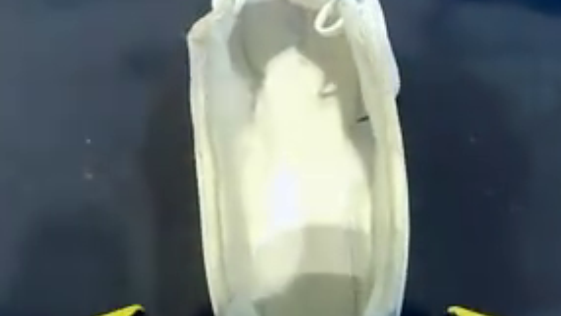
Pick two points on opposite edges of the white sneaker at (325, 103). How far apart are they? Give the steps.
Physical size ≈ 7.2 cm
Edges: (190, 114), (398, 98)
Apparent size = √((398 − 190)² + (114 − 98)²) = 209 px
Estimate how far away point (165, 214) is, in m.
0.23
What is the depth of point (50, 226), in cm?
23.1
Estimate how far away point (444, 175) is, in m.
0.23
